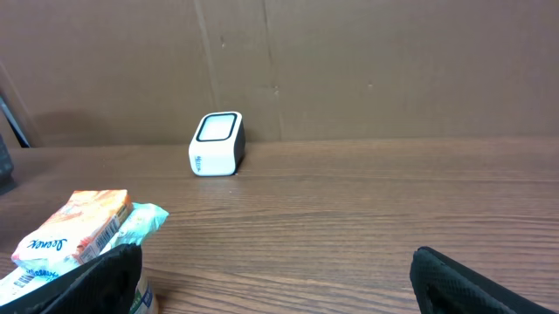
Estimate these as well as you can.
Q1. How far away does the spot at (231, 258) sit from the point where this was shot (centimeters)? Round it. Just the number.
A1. 35

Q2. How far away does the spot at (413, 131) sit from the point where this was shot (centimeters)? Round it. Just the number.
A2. 58

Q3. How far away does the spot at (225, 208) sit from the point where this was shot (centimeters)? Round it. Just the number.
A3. 44

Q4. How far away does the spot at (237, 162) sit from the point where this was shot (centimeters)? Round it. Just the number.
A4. 54

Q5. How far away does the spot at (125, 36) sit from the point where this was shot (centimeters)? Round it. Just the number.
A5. 64

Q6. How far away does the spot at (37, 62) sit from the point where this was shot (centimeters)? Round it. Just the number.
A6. 74

